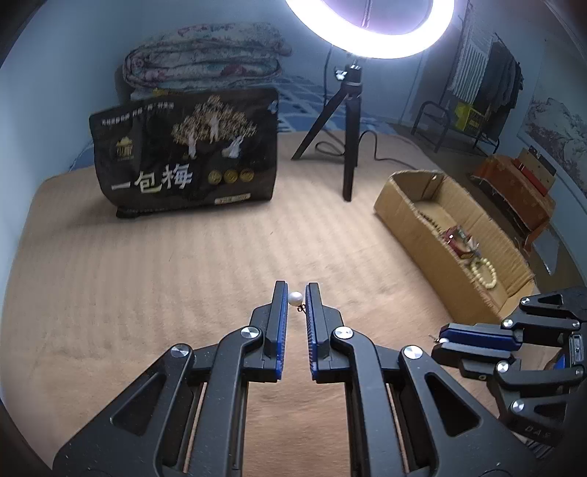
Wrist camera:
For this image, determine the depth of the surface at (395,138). About 581 mm.
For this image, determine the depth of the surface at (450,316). About 211 mm.
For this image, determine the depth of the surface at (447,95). About 1437 mm.
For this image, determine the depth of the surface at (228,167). About 251 mm.
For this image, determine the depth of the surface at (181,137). About 215 mm.
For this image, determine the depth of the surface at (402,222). About 261 mm.
